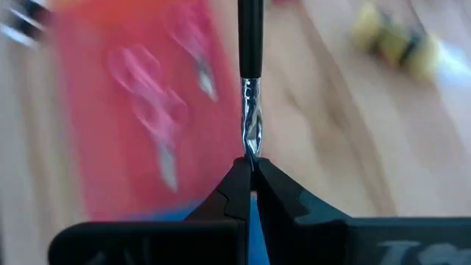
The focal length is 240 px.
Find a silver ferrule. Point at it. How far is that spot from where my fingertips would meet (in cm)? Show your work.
Where the fingertips would meet: at (257, 172), depth ≈ 10.9 cm
Silver ferrule: at (252, 122), depth ≈ 9.8 cm
Ahead = object depth − fingertip depth = 9.8 − 10.9 = -1.1 cm
Right of the fingertips ≈ -0.3 cm
Down from the fingertips ≈ -2.2 cm
Distance = √(ahead² + right² + down²) = √((-1.1)² + (-0.3)² + (-2.2)²) = 2.5 cm
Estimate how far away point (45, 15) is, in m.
0.36
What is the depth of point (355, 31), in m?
0.23
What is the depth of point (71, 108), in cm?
33.3
